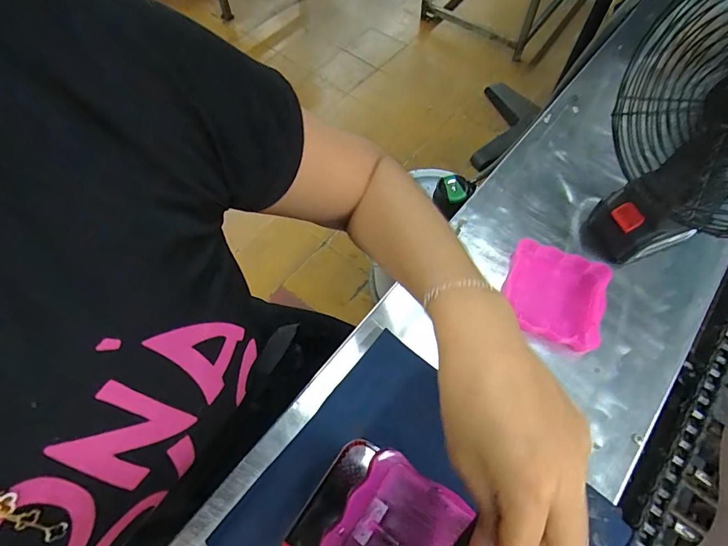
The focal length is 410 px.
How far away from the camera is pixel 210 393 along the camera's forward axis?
9.59 inches

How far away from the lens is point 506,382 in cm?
20.0

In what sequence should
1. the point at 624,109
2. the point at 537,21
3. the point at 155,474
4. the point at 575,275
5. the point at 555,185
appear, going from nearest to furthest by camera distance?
1. the point at 155,474
2. the point at 624,109
3. the point at 575,275
4. the point at 555,185
5. the point at 537,21

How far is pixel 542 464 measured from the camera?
0.18 metres

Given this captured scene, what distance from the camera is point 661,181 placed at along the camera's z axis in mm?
413

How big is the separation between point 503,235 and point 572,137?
217 millimetres

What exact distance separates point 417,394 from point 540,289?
186 millimetres

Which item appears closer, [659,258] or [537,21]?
[659,258]

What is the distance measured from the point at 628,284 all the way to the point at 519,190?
0.17 meters

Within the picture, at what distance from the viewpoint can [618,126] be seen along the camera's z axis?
422 mm

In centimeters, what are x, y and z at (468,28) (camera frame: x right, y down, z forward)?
(44.1, -102.5, 174.6)

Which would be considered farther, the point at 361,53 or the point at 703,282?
the point at 361,53

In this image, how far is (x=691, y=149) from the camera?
1.249 feet

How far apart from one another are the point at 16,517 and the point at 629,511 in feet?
1.56

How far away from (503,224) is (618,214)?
0.410ft

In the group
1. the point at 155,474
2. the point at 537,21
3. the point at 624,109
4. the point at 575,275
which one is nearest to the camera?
the point at 155,474

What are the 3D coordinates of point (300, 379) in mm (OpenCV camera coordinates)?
(-71, 121, 468)

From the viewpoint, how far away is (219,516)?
0.37 meters

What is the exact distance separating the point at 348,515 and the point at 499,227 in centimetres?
36.5

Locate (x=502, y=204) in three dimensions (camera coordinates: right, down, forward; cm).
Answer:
(17.8, -8.7, 52.6)

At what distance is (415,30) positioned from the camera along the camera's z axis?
5.878ft

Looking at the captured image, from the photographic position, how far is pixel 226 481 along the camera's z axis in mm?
381

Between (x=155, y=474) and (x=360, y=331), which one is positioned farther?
(x=360, y=331)
